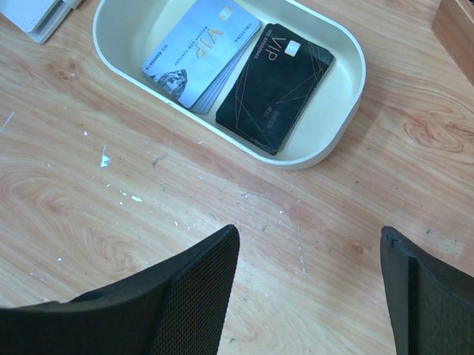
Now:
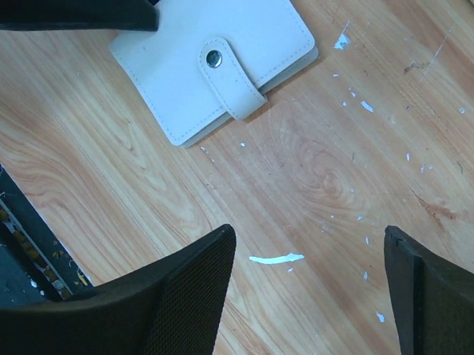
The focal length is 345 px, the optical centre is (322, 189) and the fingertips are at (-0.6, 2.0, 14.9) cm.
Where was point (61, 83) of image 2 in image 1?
out of view
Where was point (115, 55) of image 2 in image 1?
out of view
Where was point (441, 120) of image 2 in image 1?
[189, 189]
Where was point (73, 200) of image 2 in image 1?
out of view
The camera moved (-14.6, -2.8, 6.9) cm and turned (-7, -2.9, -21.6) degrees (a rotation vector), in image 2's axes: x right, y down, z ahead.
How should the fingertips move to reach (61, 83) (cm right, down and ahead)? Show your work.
Match in image 1: out of view, so can't triangulate
Depth by eye ~ 22.6 cm
Right of the camera ~ -17.3 cm
Down from the camera ~ -7.1 cm
From the fingertips = (right, down, depth) - fingertips = (-17.3, -7.1, 22.6) - (-0.6, 2.0, 14.9) = (-16.7, -9.1, 7.7) cm
If I closed now, would that point be between the fingertips? no
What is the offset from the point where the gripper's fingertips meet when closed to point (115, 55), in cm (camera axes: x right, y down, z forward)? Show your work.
Match in image 1: out of view, so can't triangulate
Depth by eye ~ 20.7 cm
Right of the camera ~ -12.6 cm
Down from the camera ~ -8.2 cm
From the fingertips = (right, down, depth) - fingertips = (-12.6, -8.2, 20.7) - (-0.6, 2.0, 14.9) = (-12.0, -10.2, 5.8) cm
If I closed now, would that point be between the fingertips? no
